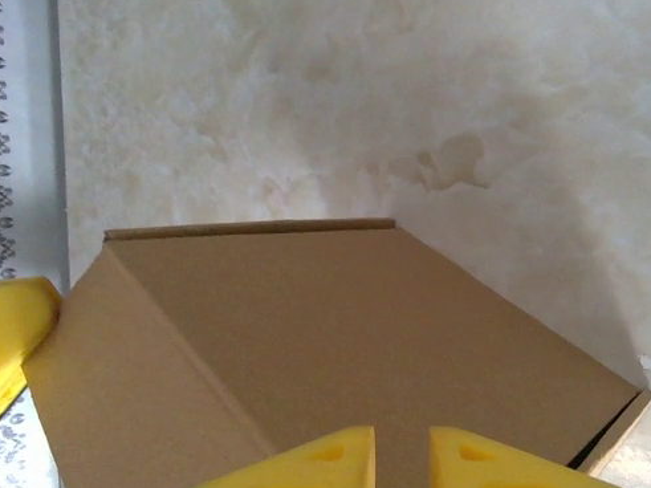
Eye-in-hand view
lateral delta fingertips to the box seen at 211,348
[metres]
Left: 0.051 m.
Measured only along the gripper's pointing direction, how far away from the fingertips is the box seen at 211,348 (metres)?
0.047 m.
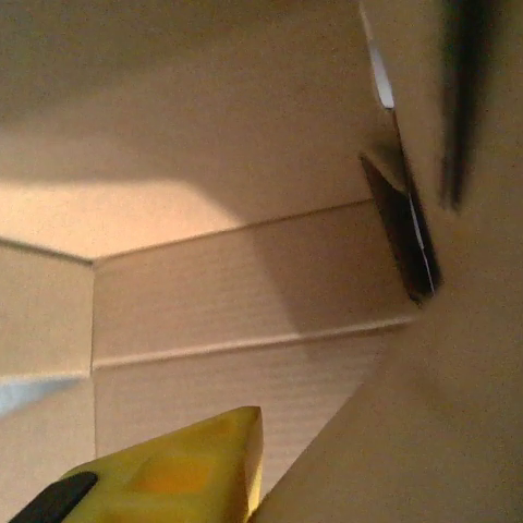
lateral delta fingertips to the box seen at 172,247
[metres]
Left: 0.059 m.
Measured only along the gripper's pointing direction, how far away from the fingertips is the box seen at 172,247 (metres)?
0.107 m.
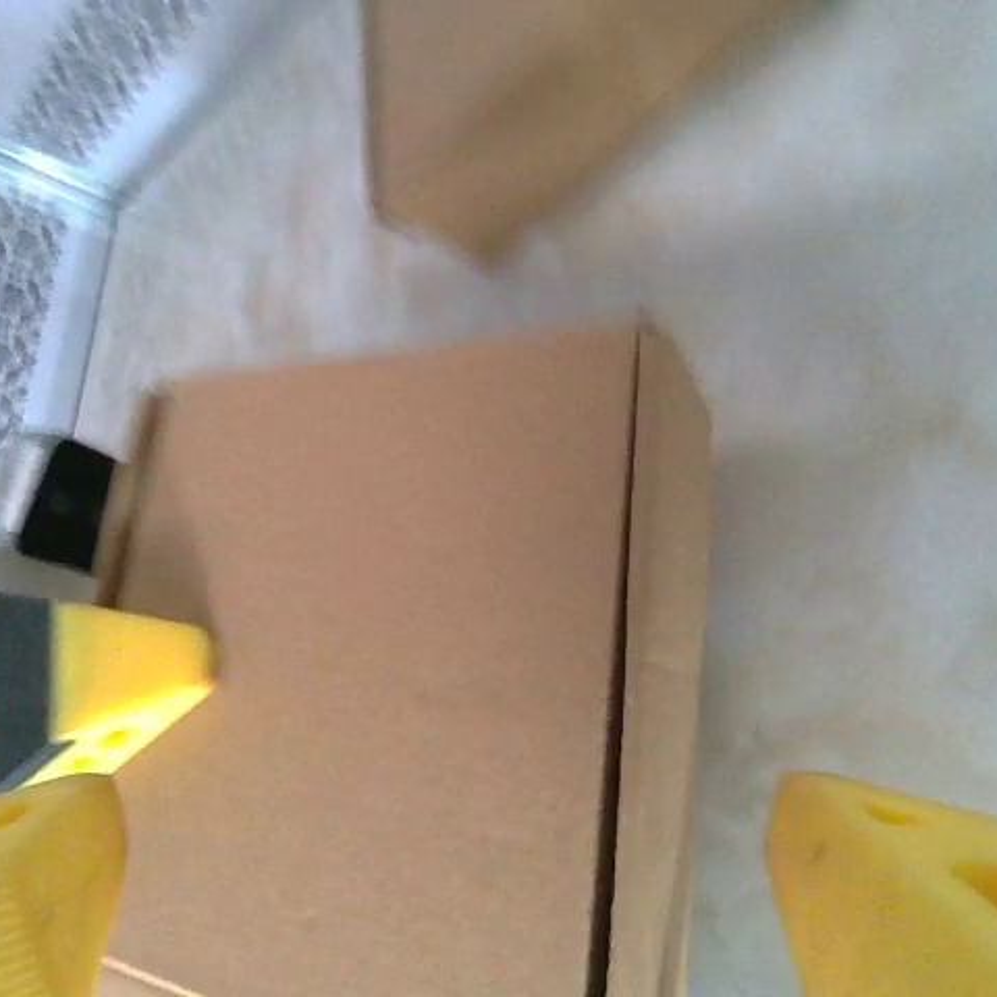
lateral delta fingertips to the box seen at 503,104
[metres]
Right: 0.019 m.
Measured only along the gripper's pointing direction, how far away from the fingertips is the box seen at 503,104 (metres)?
0.208 m.
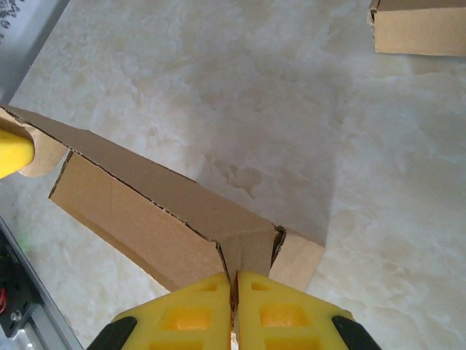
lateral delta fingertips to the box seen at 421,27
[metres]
Right: 0.150 m.
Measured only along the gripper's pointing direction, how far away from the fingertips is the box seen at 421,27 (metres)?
0.186 m.
